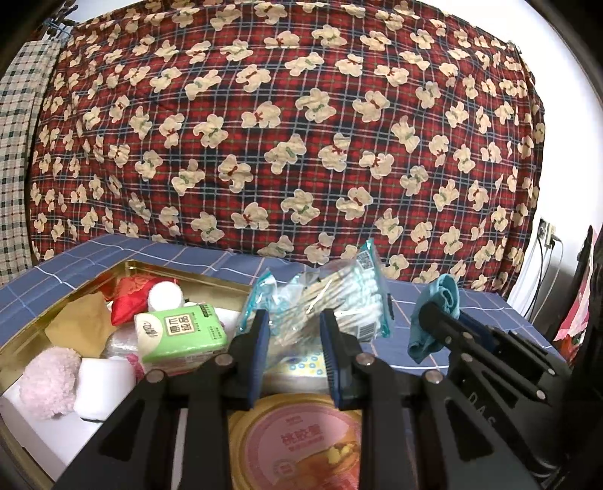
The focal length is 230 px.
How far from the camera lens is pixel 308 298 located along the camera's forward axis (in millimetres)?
127

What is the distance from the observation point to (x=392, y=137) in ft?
1.28

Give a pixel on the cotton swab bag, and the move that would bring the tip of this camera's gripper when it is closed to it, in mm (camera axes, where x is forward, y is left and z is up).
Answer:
(332, 298), offset (-2, -22, 12)

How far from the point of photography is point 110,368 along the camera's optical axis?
123mm

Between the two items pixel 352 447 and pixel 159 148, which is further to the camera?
pixel 159 148

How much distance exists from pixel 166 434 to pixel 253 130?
0.44m

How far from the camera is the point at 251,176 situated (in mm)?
417

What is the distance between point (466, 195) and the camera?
0.43m

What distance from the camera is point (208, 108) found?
0.36 metres

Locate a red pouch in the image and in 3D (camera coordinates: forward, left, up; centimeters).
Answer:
(132, 298), at (17.3, 15.1, -3.8)

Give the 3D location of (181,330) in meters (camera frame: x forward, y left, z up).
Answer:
(0.142, 0.080, -0.051)

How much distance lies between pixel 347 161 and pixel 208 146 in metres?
0.27

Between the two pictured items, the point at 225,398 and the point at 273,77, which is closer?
the point at 225,398

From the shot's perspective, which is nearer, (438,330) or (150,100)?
(438,330)

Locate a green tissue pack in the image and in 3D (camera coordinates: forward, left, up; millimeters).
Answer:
[181,332], at (141, 79, -52)

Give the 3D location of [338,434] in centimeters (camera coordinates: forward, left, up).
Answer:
(10.5, -2.6, -10.4)

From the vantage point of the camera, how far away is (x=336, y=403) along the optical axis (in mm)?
67

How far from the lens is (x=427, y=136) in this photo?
38.7 cm

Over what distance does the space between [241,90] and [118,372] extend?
18.35 inches

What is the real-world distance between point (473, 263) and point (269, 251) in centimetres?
54.1
